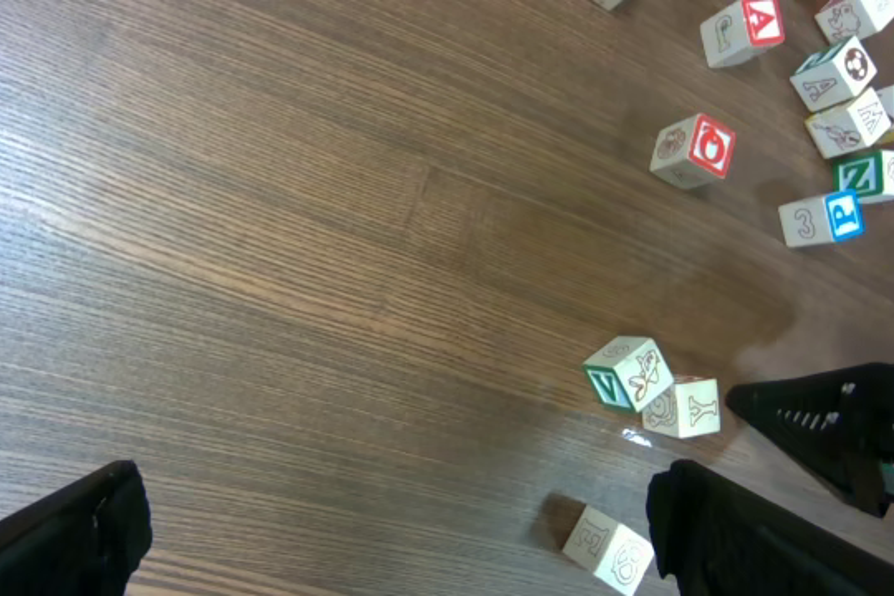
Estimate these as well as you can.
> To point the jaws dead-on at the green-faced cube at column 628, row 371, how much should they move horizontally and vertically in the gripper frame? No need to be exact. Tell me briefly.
You'd move 12 cm to the right and 9 cm down.
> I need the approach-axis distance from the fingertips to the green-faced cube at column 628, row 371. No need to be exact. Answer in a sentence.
Along the tool axis, the green-faced cube at column 628, row 371 sits beyond the tool tip by 17 cm.
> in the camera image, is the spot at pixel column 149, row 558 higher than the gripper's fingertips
No.
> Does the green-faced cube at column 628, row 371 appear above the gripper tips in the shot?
Yes.
